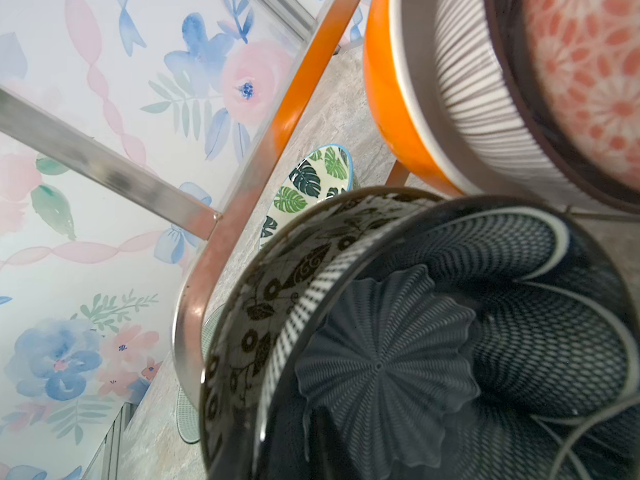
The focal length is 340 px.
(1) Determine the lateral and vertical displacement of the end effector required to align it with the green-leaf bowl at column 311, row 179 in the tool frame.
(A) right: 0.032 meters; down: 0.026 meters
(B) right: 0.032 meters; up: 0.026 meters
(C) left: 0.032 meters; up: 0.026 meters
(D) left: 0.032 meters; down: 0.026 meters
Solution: (A) right: 0.032 meters; down: 0.026 meters
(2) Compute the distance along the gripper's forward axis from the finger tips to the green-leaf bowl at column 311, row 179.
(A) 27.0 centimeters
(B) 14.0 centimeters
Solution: (A) 27.0 centimeters
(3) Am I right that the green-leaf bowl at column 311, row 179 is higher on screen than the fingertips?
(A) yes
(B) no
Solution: (A) yes
